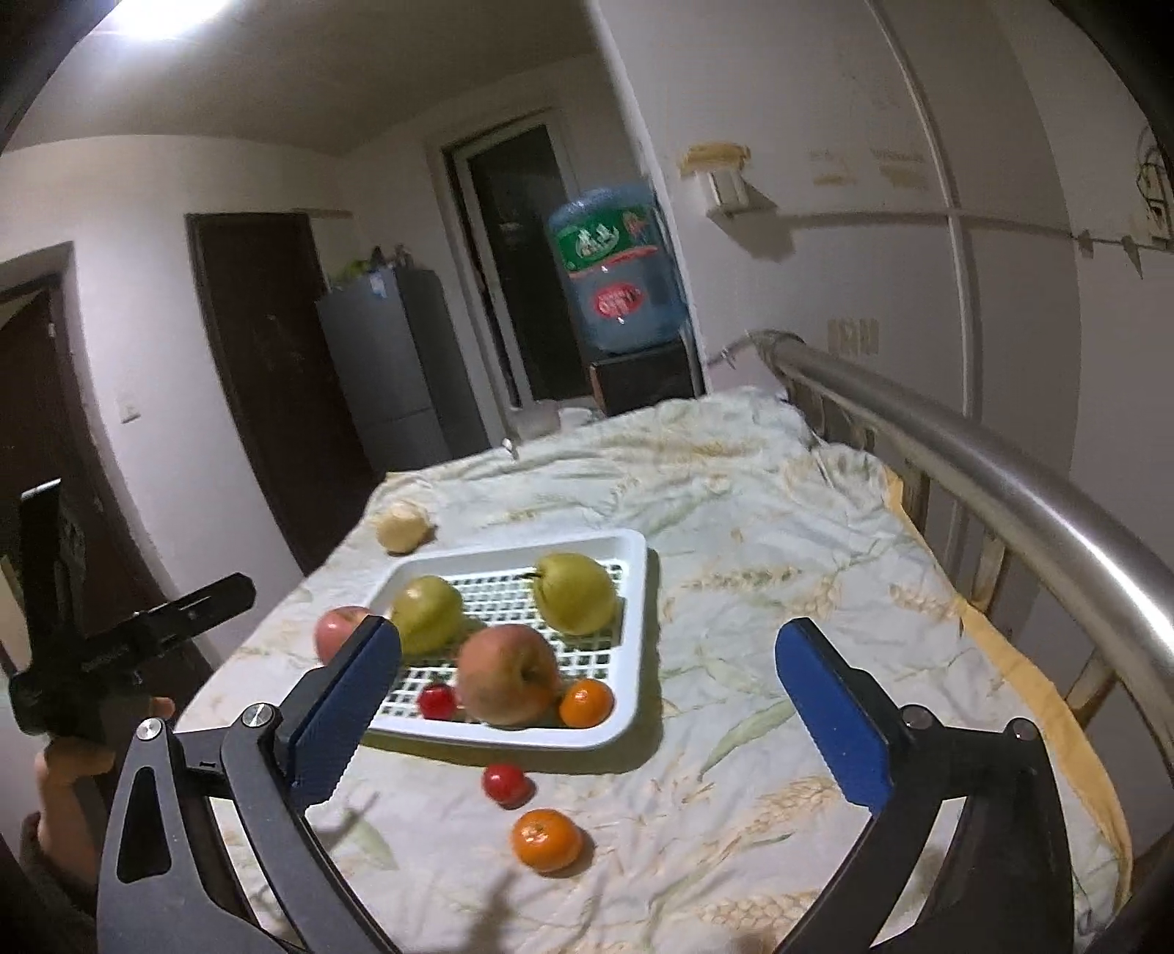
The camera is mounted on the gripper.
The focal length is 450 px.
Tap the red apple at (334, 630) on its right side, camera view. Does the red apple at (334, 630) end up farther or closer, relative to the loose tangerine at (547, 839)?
farther

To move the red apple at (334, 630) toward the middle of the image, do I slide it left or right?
right

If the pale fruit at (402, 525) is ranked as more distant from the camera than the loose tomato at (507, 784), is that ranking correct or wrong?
correct

